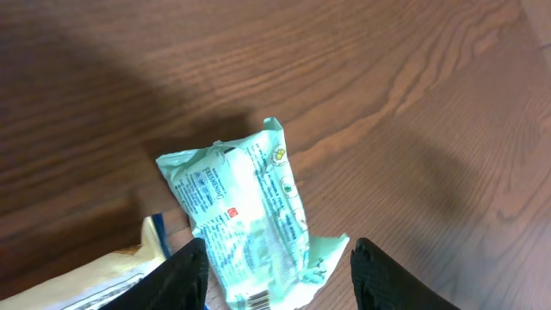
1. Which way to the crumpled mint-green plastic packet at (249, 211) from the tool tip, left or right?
The lateral correction needed for the crumpled mint-green plastic packet at (249, 211) is to the left.
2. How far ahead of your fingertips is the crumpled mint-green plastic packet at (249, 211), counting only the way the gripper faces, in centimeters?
The crumpled mint-green plastic packet at (249, 211) lies ahead of the gripper tips, along the gripper axis, by 5 centimeters.
